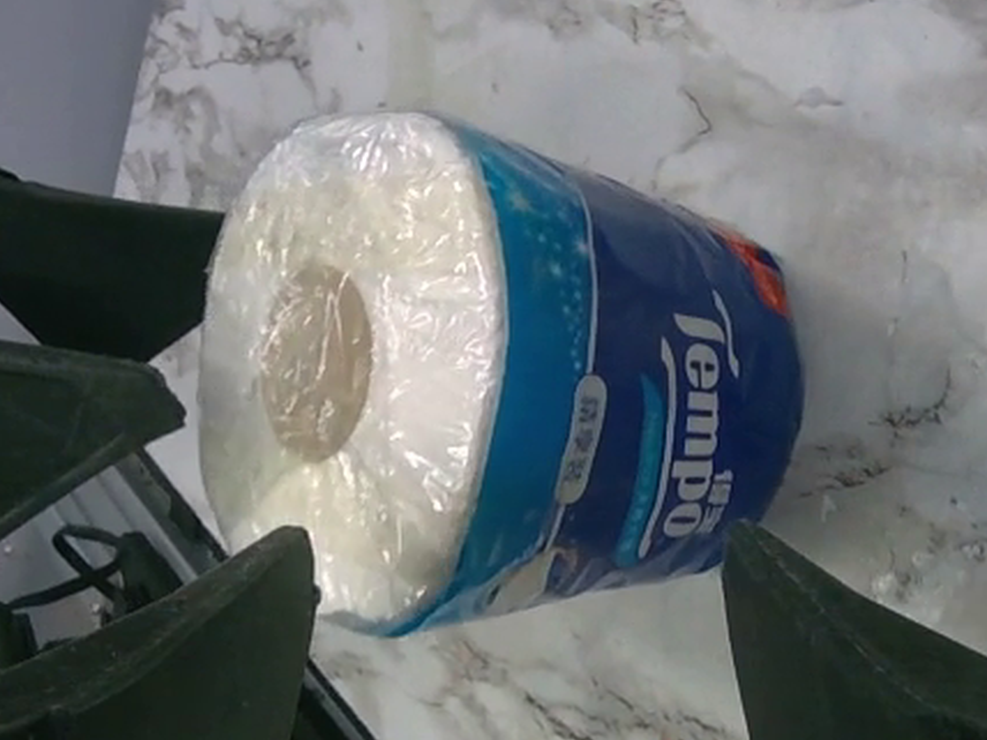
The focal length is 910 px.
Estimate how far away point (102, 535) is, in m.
0.519
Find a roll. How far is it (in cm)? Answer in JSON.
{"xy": [501, 374], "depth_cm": 14.9}
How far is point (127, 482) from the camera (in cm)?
52.3
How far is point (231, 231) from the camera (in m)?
0.200
